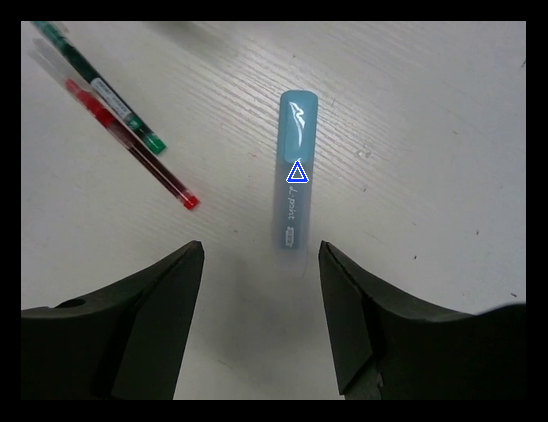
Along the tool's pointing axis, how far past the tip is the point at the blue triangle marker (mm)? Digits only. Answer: 61
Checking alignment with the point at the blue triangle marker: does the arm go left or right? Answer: right
